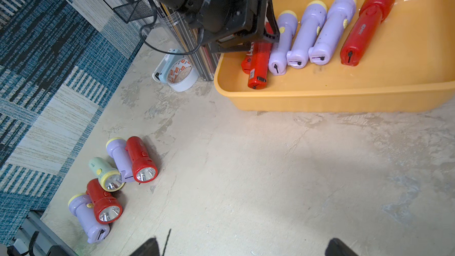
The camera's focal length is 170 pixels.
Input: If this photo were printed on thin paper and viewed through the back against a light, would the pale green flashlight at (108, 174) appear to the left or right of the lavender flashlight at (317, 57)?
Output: right
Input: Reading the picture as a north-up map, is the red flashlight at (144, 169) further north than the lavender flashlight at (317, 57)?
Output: no
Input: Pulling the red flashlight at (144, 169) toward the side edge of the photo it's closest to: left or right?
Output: left
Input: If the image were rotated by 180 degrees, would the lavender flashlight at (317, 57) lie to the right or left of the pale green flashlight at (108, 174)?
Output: left
